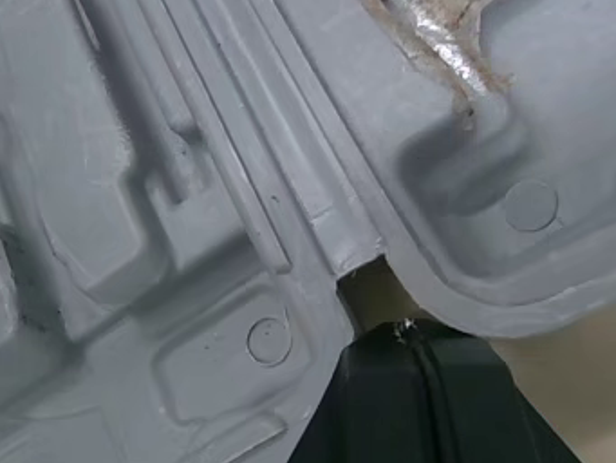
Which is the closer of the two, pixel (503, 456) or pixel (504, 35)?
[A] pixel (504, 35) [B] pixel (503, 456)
[B] pixel (503, 456)
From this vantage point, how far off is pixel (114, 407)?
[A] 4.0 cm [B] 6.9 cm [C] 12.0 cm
[C] 12.0 cm
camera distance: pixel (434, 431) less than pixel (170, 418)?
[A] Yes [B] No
[A] Yes
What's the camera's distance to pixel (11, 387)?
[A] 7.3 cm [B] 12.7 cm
[B] 12.7 cm
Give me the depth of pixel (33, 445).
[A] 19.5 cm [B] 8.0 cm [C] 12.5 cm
[C] 12.5 cm
